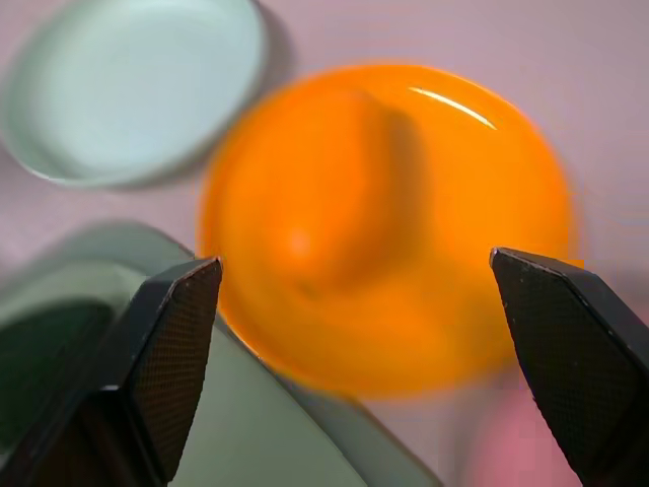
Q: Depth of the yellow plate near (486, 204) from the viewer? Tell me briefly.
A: The depth is 22.6 cm.
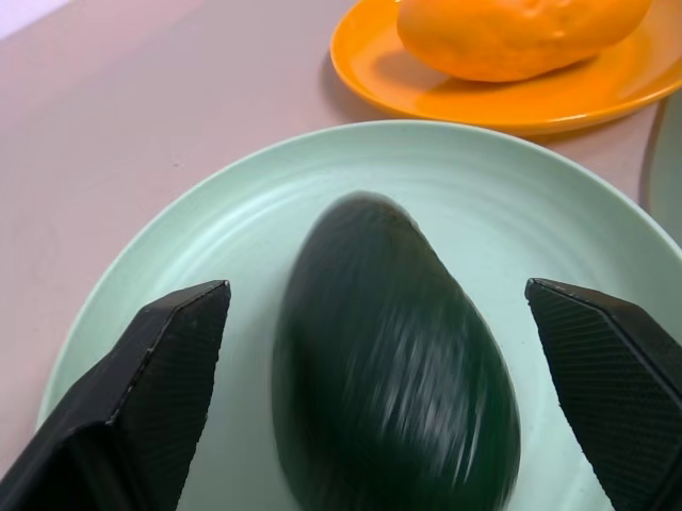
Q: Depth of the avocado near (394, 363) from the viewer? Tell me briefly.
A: The depth is 8.7 cm.
